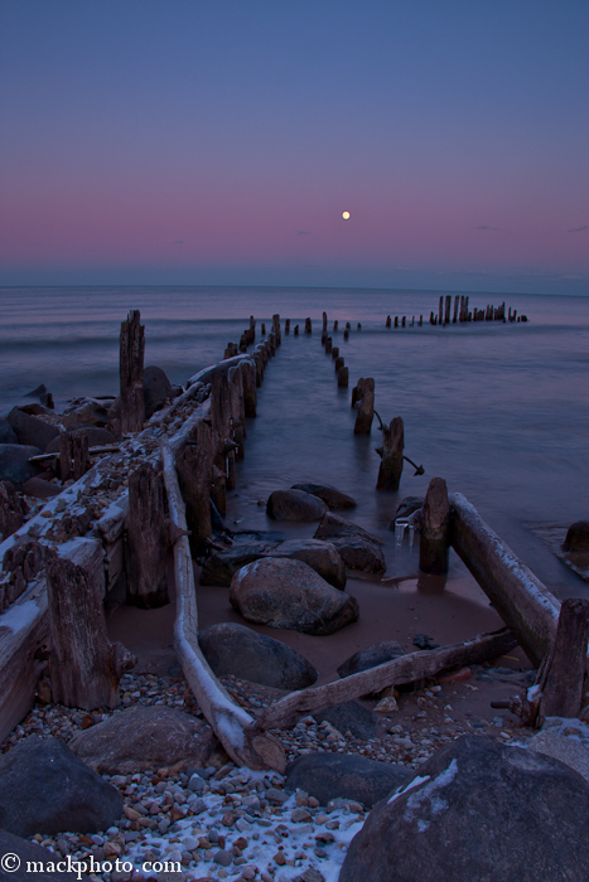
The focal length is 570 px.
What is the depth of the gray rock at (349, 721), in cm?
338.7
